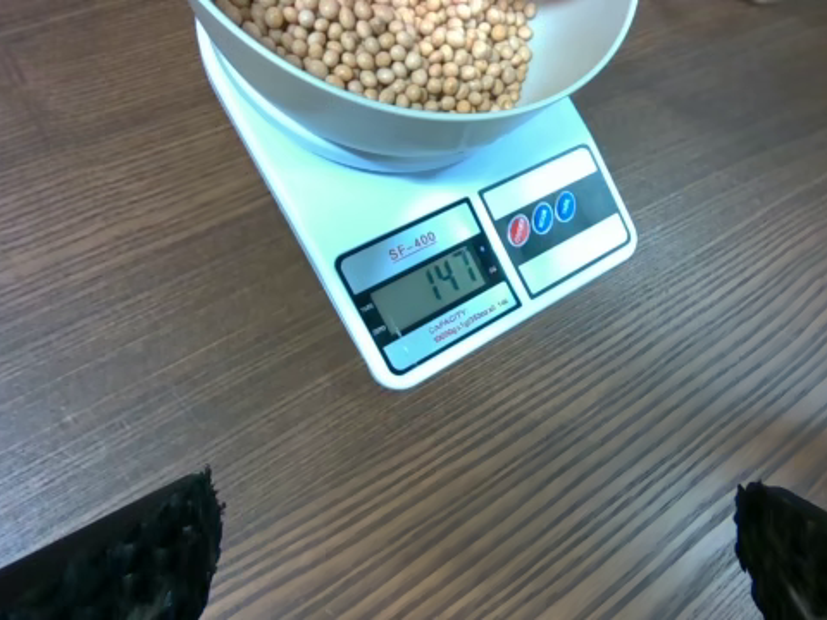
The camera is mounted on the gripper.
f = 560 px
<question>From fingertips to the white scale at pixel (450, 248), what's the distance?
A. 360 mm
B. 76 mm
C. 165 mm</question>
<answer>C.</answer>
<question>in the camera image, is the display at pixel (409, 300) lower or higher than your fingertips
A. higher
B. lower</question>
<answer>A.</answer>
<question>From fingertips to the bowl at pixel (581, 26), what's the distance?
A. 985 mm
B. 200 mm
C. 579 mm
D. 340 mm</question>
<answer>B.</answer>
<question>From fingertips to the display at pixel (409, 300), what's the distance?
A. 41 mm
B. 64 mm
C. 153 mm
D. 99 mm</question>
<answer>C.</answer>
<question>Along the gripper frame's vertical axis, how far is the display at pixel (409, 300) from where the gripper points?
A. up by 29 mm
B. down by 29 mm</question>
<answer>B.</answer>
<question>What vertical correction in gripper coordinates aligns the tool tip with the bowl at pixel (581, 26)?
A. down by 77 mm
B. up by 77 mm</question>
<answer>B.</answer>
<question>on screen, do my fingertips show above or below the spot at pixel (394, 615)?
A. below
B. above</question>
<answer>B.</answer>
